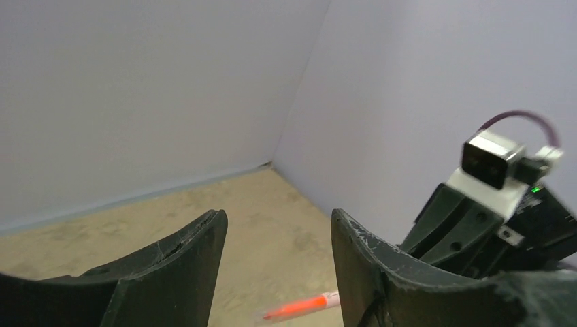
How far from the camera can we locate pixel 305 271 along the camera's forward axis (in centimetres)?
69.8

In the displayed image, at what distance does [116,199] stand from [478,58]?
2.850ft

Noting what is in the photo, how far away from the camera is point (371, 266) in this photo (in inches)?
3.15

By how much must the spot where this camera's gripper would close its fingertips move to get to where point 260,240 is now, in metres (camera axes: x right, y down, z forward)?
(-0.073, 0.161, 0.582)

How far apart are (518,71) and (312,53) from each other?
0.521 meters

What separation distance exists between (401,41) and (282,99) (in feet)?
1.228

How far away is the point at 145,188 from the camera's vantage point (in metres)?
0.732

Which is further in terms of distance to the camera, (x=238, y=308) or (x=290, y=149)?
(x=290, y=149)

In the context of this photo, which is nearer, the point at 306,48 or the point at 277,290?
the point at 277,290

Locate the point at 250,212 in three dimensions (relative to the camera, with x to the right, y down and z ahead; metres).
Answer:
(-0.115, 0.125, 0.805)

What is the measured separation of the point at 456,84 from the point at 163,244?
72.1cm

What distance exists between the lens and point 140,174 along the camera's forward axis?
699 mm

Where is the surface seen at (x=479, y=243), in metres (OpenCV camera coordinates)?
(0.151, 0.062, 0.234)

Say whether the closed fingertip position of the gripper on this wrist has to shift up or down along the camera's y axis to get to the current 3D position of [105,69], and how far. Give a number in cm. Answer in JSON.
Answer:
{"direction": "up", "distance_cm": 19.6}

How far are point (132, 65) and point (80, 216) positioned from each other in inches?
13.22

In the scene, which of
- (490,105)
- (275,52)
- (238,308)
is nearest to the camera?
(238,308)

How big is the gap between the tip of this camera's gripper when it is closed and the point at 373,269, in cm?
7.6

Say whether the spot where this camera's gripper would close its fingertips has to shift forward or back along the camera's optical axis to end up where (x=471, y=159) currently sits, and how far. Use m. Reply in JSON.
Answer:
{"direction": "forward", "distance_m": 0.109}

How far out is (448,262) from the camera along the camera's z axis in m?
0.231

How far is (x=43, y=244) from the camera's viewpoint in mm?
537

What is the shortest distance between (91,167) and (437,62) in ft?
2.592

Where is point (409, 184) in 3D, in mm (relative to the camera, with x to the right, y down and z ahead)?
(303, 45, 754)

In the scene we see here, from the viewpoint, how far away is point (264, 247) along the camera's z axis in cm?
71.8

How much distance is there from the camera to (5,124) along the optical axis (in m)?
0.461

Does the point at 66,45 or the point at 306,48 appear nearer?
the point at 66,45

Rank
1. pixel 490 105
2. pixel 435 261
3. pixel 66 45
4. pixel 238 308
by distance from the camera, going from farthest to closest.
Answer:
pixel 490 105, pixel 238 308, pixel 66 45, pixel 435 261

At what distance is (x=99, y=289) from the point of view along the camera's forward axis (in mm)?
50
